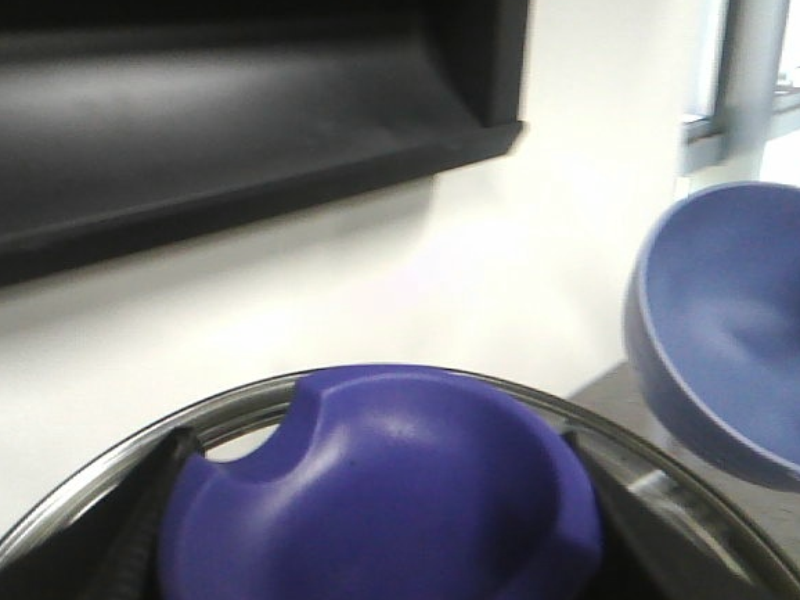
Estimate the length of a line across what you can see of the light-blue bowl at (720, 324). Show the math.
True span ≈ 12.8 cm
Edges: (720, 187), (720, 467)
Span in pixels = 467 - 187 = 280 px
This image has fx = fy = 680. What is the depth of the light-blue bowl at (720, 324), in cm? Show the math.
Depth = focal length * true span / span in pixels = 680 * 12.8 / 280 = 31.1 cm
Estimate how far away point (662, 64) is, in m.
0.708
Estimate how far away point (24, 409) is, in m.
0.355
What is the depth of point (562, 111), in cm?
61.4
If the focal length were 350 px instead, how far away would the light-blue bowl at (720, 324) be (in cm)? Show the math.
Depth = focal length * true span / span in pixels = 350 * 12.8 / 280 = 16.0 cm
